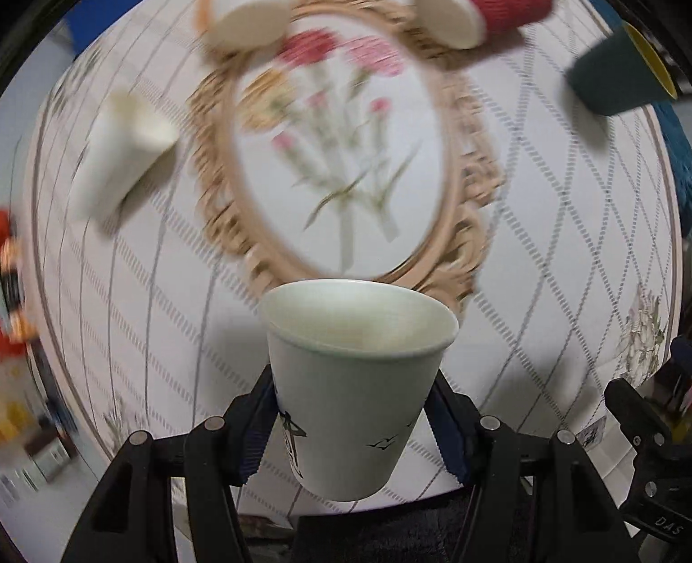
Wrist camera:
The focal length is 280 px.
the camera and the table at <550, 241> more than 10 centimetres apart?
yep
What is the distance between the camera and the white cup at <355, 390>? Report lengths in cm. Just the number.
7.1
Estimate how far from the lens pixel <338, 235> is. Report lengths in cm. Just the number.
17.3
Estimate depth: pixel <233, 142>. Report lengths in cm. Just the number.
16.5
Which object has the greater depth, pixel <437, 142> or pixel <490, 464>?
pixel <437, 142>
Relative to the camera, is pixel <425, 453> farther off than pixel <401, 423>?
yep
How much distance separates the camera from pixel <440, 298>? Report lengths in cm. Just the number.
17.6
